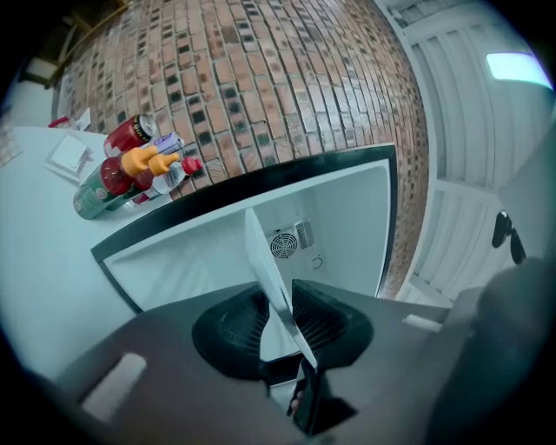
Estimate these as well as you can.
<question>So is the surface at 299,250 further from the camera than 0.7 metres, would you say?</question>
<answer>no</answer>
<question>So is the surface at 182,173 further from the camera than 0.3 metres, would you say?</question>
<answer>no</answer>
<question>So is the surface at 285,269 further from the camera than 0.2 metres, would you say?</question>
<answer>yes</answer>
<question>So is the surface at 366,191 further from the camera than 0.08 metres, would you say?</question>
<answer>yes</answer>
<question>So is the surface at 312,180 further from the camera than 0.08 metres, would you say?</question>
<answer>yes</answer>
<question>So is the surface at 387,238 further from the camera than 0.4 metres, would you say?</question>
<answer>no</answer>
